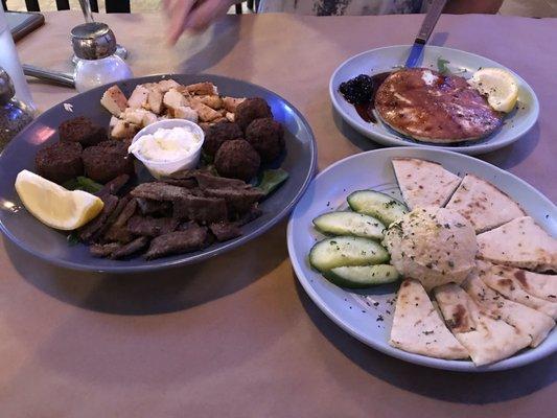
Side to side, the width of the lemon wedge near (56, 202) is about 34 millimetres.
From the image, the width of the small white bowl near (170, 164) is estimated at 62 millimetres.
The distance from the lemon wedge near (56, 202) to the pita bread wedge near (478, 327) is 361 millimetres.
